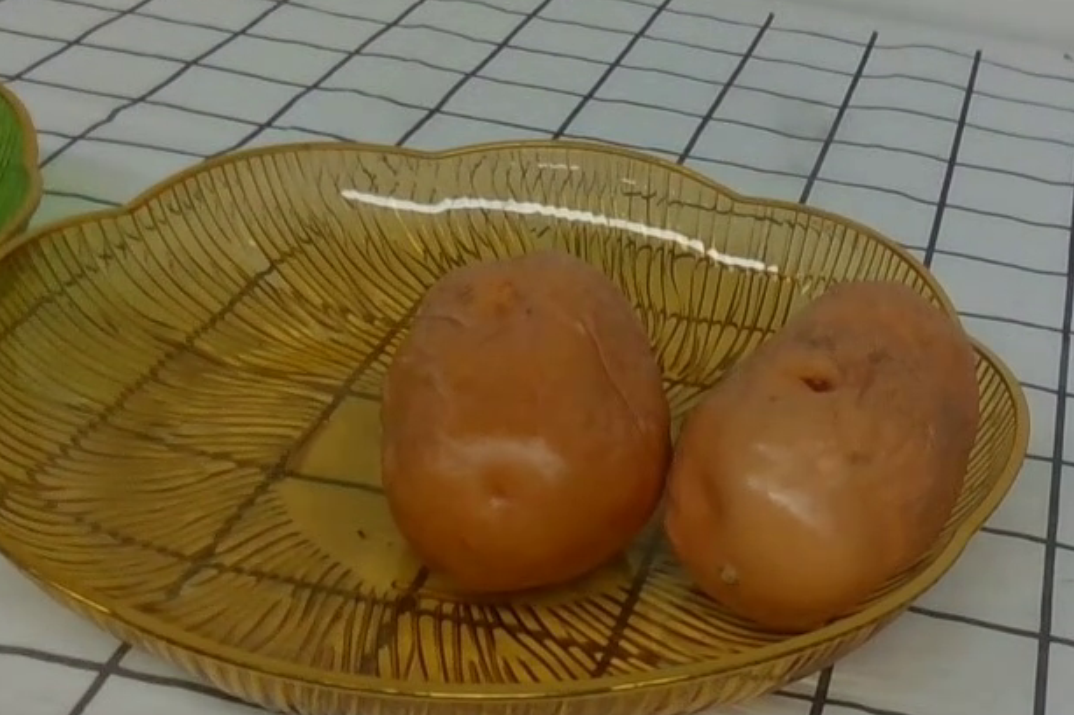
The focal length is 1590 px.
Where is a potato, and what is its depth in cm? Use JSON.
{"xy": [524, 407], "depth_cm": 32.9}
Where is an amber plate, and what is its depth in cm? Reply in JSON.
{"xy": [174, 328], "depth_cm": 42.5}
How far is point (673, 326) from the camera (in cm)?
45.4
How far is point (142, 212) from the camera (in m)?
0.424
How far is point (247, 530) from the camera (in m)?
0.373
